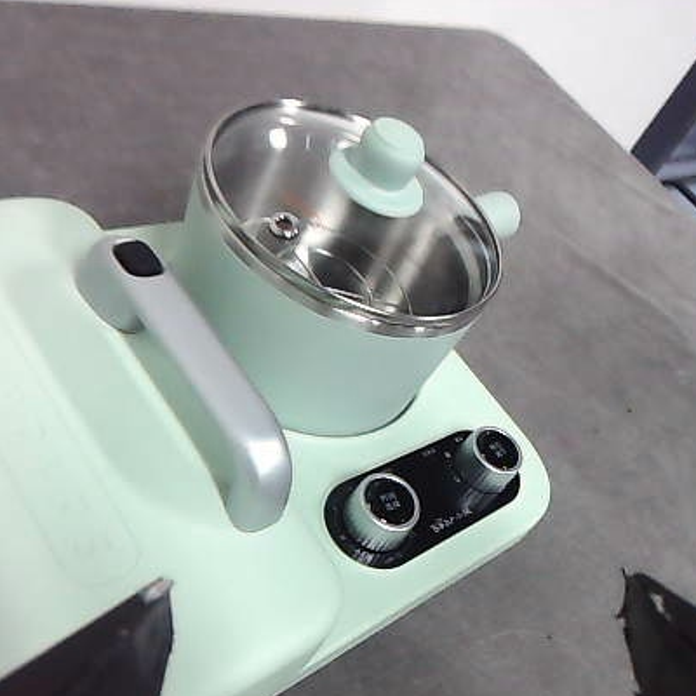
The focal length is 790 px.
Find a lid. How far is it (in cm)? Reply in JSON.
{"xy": [334, 199], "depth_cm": 37.2}
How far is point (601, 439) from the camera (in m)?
0.602
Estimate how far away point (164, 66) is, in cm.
65.6
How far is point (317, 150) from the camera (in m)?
0.402
